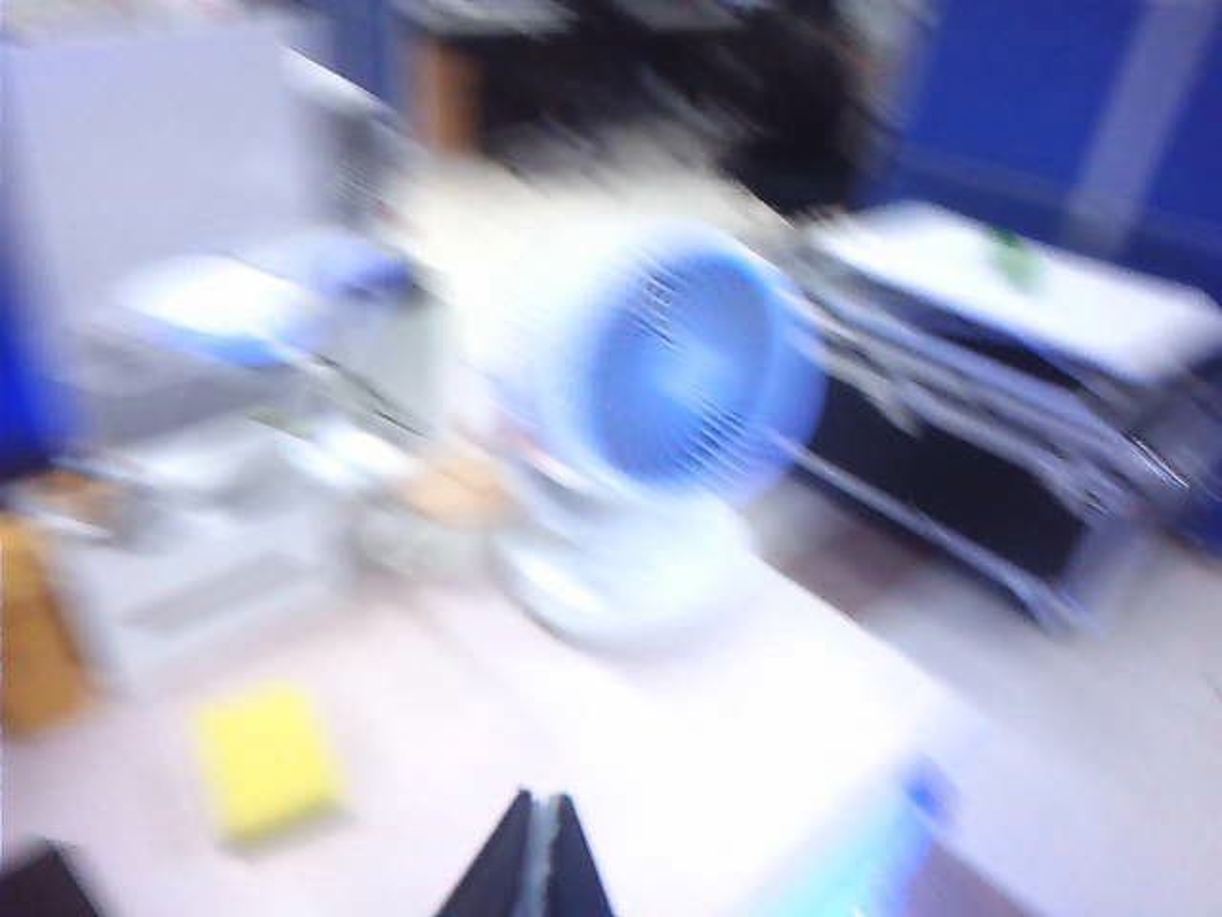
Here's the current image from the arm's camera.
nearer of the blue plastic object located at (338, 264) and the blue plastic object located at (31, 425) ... the blue plastic object located at (31, 425)
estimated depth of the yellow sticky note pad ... 55 cm
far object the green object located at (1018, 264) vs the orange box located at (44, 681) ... the green object
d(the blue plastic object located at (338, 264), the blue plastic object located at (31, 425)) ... 32 cm
